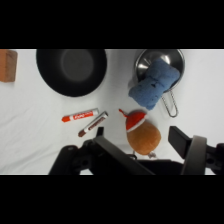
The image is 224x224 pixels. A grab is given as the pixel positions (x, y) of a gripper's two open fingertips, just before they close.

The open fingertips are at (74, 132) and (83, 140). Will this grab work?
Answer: No

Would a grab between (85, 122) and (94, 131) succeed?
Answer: Yes

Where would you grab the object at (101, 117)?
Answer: [[89, 120], [96, 128]]

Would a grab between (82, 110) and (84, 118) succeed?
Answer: Yes

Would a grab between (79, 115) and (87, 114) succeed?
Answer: No

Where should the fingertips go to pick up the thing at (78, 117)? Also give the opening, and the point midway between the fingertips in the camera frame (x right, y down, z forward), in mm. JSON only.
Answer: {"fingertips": [[78, 109], [82, 120]], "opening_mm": 39, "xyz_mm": [-106, 6, 401]}

